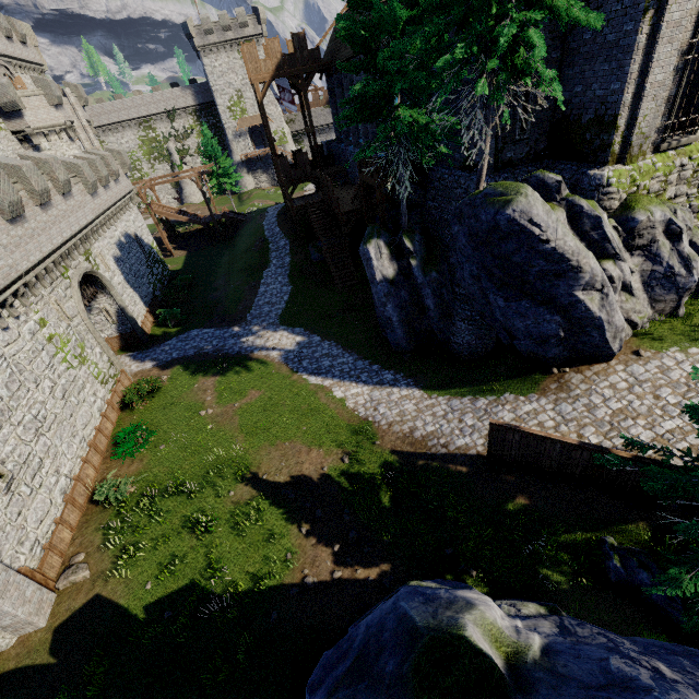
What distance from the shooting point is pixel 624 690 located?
4.22m

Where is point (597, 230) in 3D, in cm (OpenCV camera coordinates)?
(858, -409, 1207)

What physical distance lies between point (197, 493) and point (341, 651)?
9278mm

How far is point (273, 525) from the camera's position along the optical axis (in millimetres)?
12742

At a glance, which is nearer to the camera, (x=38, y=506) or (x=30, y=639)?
(x=30, y=639)

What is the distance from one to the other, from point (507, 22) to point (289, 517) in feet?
51.9

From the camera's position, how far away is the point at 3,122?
2998 centimetres

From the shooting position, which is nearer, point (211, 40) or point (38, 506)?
point (38, 506)

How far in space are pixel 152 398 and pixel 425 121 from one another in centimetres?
1983

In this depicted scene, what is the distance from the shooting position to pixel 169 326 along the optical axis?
87.8 feet

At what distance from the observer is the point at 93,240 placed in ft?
76.3

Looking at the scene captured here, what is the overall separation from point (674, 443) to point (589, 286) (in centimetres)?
533

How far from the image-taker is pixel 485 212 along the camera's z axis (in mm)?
11617

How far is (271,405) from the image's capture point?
18141 millimetres

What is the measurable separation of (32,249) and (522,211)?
20994 mm

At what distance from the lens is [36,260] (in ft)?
53.7

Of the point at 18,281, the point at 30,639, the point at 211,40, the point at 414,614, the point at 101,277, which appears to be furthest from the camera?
the point at 211,40

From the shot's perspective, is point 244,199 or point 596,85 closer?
point 596,85

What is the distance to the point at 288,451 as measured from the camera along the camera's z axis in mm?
15570

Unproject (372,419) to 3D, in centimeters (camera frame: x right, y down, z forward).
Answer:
(107, 320, 1586)

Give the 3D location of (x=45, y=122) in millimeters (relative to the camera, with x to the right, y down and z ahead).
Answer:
(-27374, -20395, 31453)

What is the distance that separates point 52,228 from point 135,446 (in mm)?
12324

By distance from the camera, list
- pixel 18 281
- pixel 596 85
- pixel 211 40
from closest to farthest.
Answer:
1. pixel 596 85
2. pixel 18 281
3. pixel 211 40
